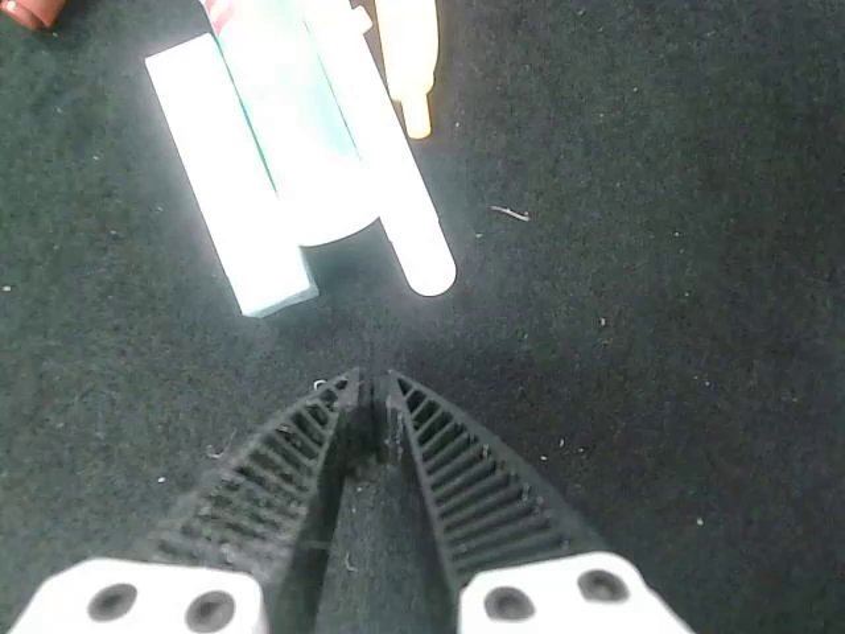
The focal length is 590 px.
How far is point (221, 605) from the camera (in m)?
0.075
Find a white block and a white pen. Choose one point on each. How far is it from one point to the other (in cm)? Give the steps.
White block: pixel (225, 186), depth: about 15.1 cm
White pen: pixel (390, 198), depth: about 14.8 cm
Gap in the image plane: about 4.2 cm
Depth gap = 15.1 - 14.8 = 0.3 cm
Total distance = sqrt(gap in the image plane^2 + depth gap^2) = sqrt(4.2^2 + 0.3^2) = 4.2 cm
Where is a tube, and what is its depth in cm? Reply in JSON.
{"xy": [284, 132], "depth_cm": 15.1}
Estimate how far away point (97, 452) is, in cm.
15.5
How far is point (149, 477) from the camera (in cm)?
15.4
